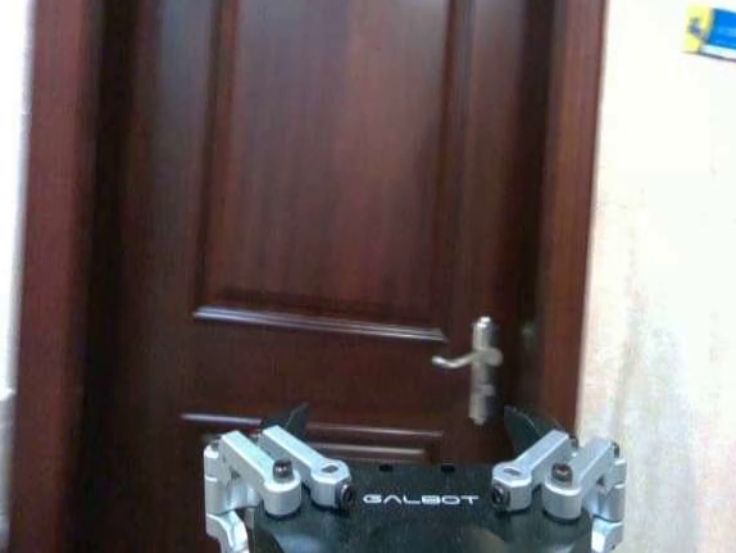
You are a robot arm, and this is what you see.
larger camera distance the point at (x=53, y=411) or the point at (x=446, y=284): the point at (x=446, y=284)
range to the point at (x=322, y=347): 0.715 m
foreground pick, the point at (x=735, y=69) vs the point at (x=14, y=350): the point at (x=14, y=350)
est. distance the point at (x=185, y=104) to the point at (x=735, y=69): 0.935 m
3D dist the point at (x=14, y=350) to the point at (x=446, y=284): 0.638 m
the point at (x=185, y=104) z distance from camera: 0.689 m
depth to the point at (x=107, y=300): 0.646 m
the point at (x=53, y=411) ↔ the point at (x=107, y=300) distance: 0.133 m
